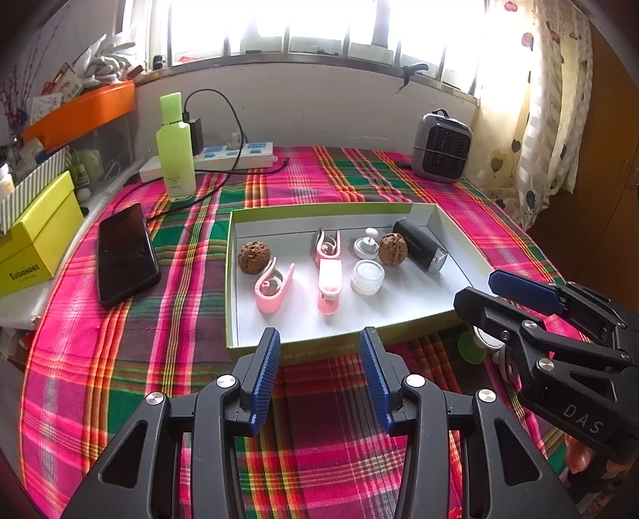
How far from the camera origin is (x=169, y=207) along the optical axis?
287 millimetres

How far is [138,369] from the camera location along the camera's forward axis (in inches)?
5.49

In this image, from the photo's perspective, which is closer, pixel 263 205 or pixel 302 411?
pixel 302 411

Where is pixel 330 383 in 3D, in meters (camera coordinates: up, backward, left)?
(-0.076, -0.155, -0.008)

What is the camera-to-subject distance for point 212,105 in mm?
434

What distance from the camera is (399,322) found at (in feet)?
0.495

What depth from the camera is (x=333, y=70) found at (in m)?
0.432

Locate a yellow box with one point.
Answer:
(36, 236)

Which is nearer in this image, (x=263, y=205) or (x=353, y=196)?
(x=263, y=205)

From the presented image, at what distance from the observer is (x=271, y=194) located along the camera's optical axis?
312 mm

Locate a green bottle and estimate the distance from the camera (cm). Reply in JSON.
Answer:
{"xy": [176, 156], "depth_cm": 25.5}

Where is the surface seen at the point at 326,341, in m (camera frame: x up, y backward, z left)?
(-0.042, -0.143, -0.004)

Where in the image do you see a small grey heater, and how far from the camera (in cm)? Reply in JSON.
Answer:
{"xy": [441, 148], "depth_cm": 37.5}

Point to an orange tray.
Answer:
[80,112]

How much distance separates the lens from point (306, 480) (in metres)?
0.107

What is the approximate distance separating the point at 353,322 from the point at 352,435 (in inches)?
3.47

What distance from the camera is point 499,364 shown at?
0.516 ft

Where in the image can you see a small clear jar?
(368, 276)

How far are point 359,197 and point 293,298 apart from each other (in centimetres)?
18.7

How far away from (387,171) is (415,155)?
6.5 cm

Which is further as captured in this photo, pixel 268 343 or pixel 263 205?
pixel 263 205

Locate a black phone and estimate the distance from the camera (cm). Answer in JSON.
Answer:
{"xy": [124, 252], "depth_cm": 20.6}

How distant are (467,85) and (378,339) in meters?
0.822
